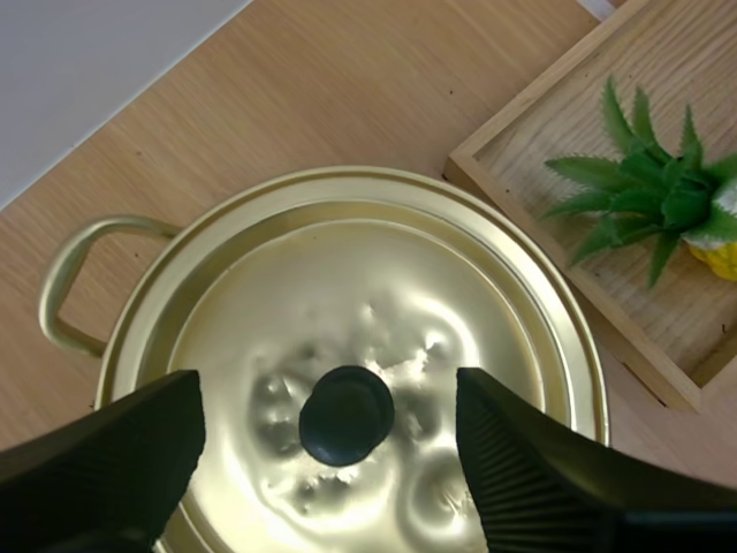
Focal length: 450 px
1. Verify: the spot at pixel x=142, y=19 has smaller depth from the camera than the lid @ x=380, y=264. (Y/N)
N.
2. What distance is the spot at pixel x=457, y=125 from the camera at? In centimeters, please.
Looks like 23.8 centimeters.
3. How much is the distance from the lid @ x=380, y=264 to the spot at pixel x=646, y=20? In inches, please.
Roughly 8.1 inches.
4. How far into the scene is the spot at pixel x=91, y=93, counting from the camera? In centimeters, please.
Roughly 24.7 centimeters from the viewpoint.
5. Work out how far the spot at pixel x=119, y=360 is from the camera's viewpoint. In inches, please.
The depth is 6.0 inches.
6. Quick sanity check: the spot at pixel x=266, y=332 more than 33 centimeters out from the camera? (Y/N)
N.
